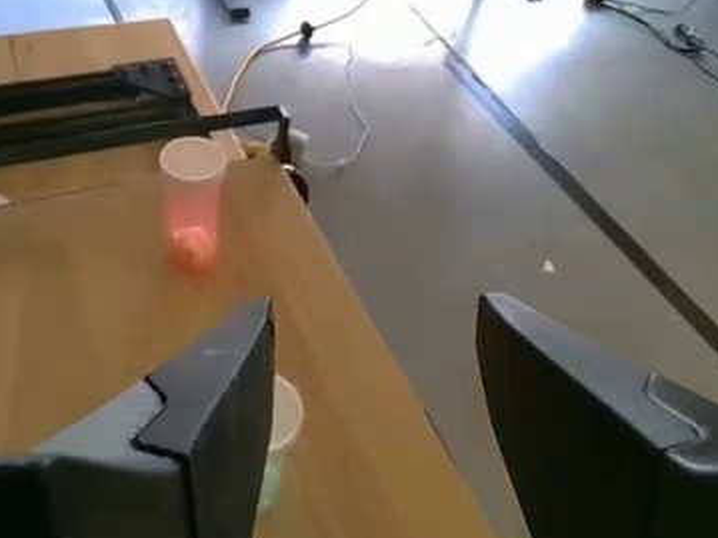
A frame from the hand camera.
- What's the red bottle's width? Tell me briefly.
- Close to 2.4 cm.
- How far does the camera sit from the red bottle? Tell me briefly.
- Estimated at 26.9 cm.
